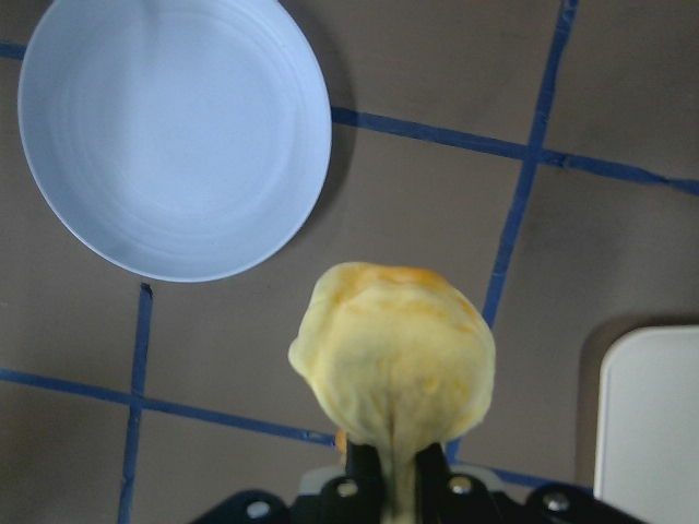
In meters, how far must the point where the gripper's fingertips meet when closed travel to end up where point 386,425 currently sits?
0.024

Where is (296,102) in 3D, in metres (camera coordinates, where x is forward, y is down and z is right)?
(0.333, -0.105, -0.036)

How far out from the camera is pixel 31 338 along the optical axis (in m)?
0.387

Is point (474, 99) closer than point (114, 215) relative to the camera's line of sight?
Yes

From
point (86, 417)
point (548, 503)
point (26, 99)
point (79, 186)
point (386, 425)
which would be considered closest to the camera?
point (548, 503)

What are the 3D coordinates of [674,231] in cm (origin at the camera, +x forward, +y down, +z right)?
(34.5, -2.1, 22.0)

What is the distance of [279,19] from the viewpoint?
317 millimetres

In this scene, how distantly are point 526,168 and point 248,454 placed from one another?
29.8cm

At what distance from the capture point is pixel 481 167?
342 millimetres

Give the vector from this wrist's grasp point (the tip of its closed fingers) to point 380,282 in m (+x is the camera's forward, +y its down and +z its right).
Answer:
(0.005, -0.051, -0.002)

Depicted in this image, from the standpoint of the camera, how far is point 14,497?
0.419 meters

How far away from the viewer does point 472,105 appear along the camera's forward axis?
0.333 meters

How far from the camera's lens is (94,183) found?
0.350 meters

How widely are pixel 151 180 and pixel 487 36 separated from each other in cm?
24.4

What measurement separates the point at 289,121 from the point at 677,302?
0.297m

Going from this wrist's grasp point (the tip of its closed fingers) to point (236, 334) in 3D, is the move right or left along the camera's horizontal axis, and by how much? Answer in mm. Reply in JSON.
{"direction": "left", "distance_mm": 98}

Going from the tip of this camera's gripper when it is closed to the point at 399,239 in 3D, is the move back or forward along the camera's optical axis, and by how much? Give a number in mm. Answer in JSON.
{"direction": "forward", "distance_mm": 196}

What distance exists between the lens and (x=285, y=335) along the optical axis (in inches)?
14.85

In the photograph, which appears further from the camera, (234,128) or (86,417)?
(86,417)

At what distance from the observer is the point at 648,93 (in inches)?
12.83

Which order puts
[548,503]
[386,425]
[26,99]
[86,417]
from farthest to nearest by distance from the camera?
[86,417] → [26,99] → [386,425] → [548,503]

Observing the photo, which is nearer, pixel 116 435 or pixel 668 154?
pixel 668 154

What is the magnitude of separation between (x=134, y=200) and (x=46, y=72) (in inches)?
3.77

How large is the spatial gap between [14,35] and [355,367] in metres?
0.350

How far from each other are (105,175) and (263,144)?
0.113m

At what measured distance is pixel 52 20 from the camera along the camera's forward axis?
312 mm

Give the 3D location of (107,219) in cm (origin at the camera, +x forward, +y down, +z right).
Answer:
(35.2, -2.9, -16.9)
